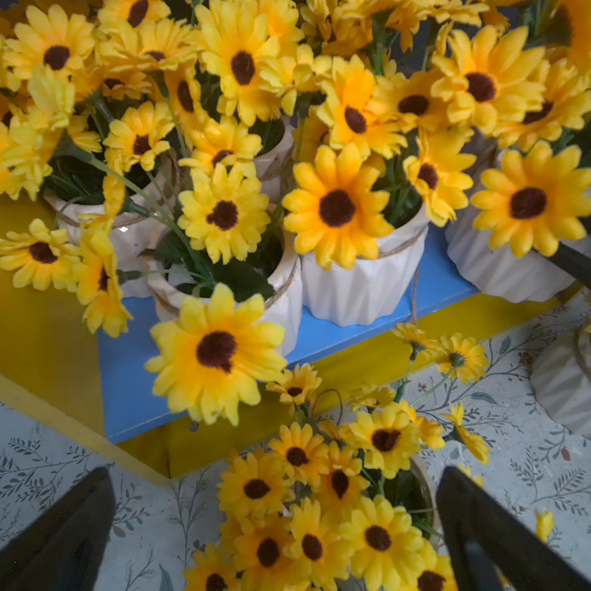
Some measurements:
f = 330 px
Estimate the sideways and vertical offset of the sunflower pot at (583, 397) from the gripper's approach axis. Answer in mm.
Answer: Right by 276 millimetres and down by 120 millimetres.
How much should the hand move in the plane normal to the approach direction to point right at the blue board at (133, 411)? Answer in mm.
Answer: Left by 89 millimetres and down by 69 millimetres.
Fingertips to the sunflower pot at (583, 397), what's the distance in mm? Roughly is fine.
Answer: ~342 millimetres.
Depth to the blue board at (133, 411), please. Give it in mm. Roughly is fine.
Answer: ~211 millimetres.
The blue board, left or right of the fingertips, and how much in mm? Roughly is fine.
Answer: Left by 89 millimetres.
